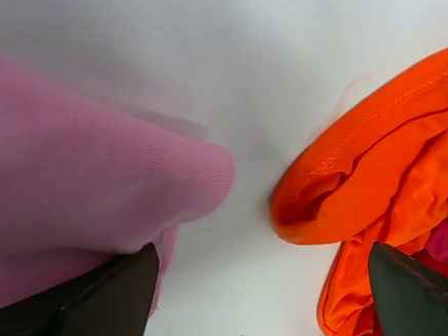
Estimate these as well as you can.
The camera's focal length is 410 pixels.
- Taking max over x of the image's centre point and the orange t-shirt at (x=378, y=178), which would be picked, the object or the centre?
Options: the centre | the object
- the object
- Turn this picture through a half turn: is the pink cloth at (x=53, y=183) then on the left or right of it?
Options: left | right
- right
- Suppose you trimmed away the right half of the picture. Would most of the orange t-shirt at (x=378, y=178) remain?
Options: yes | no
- no
